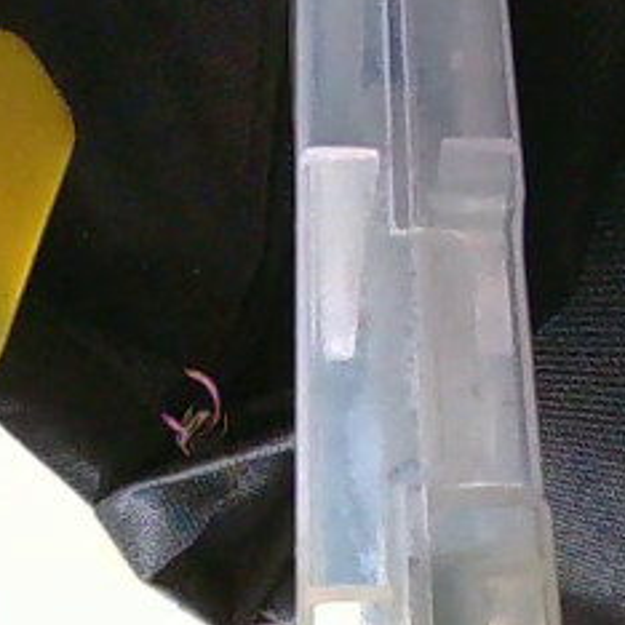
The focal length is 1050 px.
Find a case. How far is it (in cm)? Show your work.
Location: (407, 450)
Edge pixels: (297, 420), (534, 418)
Size in pixels = sqrt((534 - 297)^2 + (420 - 418)^2) = 237 px
Physical size: about 1.6 cm
Depth = focal length * physical size / size in pixels = 1050 * 1.6 / 237 = 7.1 cm
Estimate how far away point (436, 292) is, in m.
0.072
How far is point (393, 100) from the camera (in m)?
0.077
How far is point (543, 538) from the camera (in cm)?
6.7
